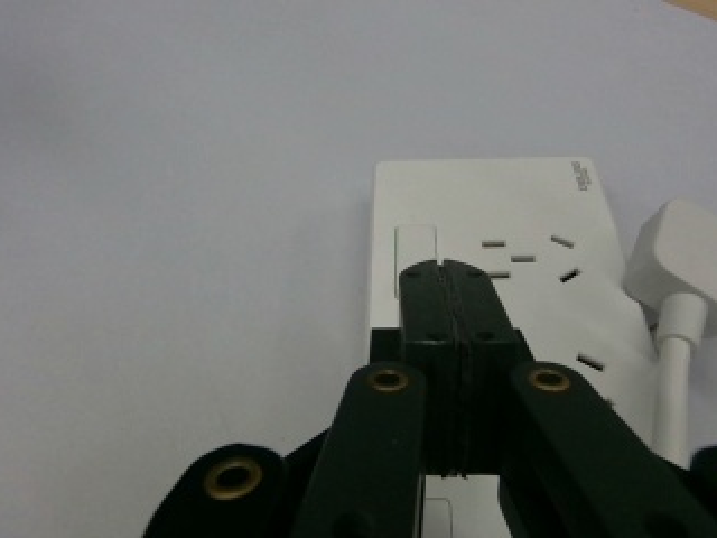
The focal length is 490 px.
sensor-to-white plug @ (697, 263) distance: 13.4 cm.
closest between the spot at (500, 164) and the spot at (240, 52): The spot at (500, 164).
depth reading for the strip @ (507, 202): 17.1 cm.
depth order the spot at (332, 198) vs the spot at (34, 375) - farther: The spot at (332, 198).
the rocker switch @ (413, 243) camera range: 16.5 cm.
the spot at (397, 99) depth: 24.9 cm.
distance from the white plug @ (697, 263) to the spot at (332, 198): 13.9 cm.
